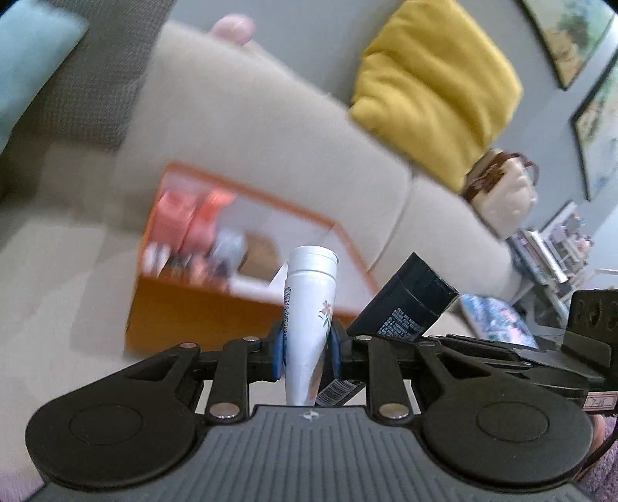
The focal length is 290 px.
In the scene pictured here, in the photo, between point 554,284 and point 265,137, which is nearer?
point 265,137

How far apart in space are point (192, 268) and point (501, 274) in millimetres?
974

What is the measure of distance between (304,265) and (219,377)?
7.7 cm

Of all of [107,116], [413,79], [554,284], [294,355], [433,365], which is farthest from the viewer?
[554,284]

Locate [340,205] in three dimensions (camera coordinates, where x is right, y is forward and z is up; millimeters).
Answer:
(53, 482, 97)

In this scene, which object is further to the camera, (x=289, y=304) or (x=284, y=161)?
(x=284, y=161)

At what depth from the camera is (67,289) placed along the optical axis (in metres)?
0.244

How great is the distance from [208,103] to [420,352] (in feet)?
1.244

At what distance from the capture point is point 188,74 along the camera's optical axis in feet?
0.973

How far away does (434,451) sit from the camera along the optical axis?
46 mm

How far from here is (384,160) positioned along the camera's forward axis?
0.497 metres

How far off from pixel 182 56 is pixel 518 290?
138.8 cm

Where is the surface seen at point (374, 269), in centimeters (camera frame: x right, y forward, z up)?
(13.6, 59.5, -1.4)

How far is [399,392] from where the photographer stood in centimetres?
6.8

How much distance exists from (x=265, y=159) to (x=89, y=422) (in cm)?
39.6

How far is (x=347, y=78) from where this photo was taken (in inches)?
20.28

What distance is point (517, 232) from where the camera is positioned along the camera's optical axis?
91.5 cm

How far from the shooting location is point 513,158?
634 millimetres

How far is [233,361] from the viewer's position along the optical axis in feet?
0.278

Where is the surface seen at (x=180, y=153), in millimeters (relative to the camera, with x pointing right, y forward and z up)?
(-171, 340, 146)

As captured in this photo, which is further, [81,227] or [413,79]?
[413,79]

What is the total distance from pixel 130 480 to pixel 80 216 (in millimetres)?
418

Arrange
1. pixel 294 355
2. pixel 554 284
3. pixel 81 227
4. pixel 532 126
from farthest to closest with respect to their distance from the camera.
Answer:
pixel 554 284 → pixel 532 126 → pixel 81 227 → pixel 294 355
